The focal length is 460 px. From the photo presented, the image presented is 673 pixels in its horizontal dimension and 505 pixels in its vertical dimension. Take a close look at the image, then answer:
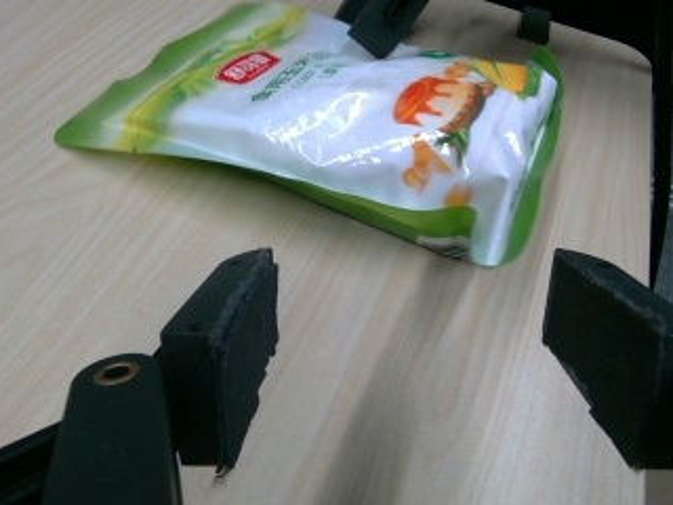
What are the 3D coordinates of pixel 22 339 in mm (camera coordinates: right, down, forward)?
(-106, 30, 163)

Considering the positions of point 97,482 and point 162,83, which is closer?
point 97,482

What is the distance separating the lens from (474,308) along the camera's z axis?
0.18 metres

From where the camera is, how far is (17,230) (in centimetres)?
18.8

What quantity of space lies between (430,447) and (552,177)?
0.490 feet

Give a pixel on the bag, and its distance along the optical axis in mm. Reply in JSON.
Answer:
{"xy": [348, 116], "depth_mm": 185}

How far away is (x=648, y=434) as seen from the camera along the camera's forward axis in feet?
0.22

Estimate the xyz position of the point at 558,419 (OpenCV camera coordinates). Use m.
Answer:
(0.078, 0.059, 0.154)

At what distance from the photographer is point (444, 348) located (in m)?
0.17

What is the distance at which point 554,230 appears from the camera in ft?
0.67

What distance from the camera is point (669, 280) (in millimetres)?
961

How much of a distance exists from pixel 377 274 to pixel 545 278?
0.237 feet

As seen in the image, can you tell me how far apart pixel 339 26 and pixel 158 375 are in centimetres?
24.5

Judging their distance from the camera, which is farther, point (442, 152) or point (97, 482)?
point (442, 152)

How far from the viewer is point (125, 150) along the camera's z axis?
0.692 ft

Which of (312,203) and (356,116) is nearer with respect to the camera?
(356,116)

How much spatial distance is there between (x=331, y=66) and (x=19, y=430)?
182 millimetres

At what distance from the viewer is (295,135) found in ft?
0.61
